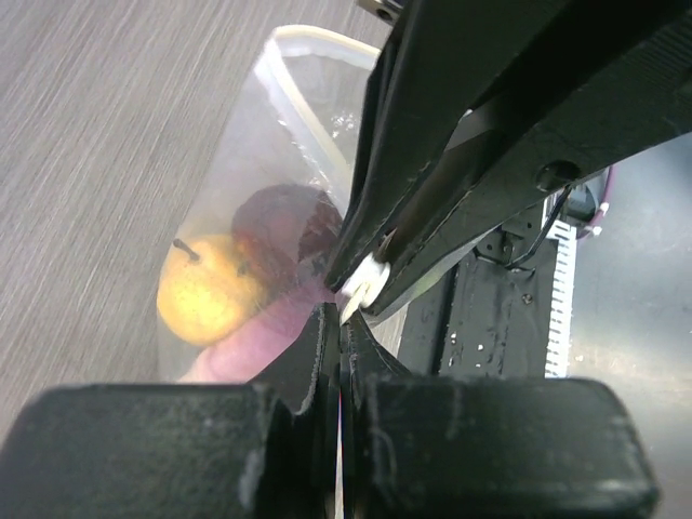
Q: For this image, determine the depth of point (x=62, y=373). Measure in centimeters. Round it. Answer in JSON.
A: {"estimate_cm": 34}
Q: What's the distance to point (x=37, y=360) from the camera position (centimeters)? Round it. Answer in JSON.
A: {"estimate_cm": 34}
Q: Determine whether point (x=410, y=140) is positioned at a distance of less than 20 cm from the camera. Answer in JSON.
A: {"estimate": true}
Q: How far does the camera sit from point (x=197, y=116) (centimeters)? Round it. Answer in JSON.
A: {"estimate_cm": 44}
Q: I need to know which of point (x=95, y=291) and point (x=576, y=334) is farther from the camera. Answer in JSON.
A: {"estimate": "point (x=576, y=334)"}
